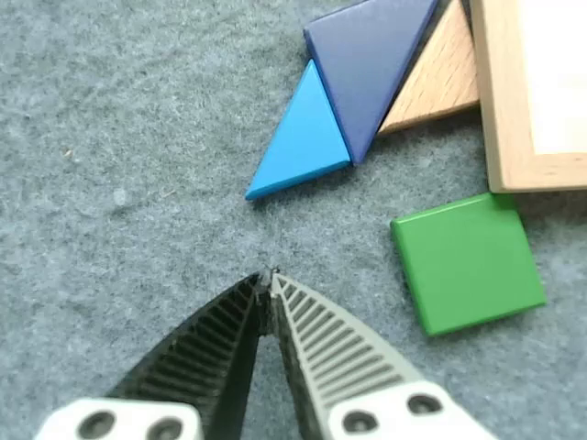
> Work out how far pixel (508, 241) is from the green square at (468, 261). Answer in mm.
13
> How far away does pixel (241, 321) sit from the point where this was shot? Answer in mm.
109
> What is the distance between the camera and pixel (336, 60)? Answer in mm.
126
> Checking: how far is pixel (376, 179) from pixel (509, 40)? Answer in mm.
55
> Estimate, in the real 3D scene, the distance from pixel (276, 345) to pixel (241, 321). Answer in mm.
28
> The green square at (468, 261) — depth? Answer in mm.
118
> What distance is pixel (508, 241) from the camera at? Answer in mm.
118
